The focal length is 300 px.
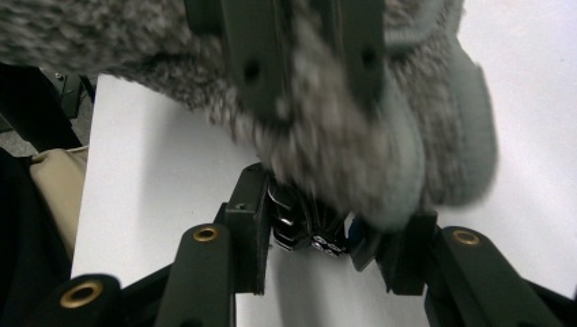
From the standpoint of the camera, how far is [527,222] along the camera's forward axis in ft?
0.41

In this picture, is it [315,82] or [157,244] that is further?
[157,244]

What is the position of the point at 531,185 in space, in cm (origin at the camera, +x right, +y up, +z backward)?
(11.2, -1.0, -13.5)

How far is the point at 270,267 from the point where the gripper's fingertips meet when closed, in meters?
0.04

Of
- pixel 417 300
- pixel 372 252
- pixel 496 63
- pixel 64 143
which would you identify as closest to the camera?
pixel 372 252

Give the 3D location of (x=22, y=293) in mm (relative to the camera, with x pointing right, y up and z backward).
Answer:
(-167, -82, -186)

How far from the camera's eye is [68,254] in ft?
0.74

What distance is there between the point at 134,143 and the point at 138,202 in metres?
0.04

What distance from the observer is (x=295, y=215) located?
88mm

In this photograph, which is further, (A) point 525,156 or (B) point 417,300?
(A) point 525,156

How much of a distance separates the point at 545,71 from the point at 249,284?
0.678ft

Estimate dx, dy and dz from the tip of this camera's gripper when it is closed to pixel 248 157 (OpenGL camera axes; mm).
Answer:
(-29, 10, -38)

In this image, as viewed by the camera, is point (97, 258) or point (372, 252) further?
point (97, 258)

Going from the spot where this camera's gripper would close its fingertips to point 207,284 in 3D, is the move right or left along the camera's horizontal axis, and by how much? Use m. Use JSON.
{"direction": "left", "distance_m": 0.022}

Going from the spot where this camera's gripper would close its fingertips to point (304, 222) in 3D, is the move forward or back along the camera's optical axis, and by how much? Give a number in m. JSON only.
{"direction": "back", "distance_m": 0.024}

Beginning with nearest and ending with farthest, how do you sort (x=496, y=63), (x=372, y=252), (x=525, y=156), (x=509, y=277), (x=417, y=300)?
(x=509, y=277) < (x=372, y=252) < (x=417, y=300) < (x=525, y=156) < (x=496, y=63)

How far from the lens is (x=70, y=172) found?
0.26 m

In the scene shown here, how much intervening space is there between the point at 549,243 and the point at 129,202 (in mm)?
184

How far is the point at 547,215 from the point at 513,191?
0.60 inches

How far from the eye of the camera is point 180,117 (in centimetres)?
16.7

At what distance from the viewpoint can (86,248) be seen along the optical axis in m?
0.13

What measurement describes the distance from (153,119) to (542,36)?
248mm

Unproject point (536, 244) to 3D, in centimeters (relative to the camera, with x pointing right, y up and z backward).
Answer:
(10.2, -3.3, -12.1)

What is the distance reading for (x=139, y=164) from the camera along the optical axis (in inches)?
5.97

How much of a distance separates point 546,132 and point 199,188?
177 millimetres

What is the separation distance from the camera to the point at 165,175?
0.15 metres

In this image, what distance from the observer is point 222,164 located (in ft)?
0.49
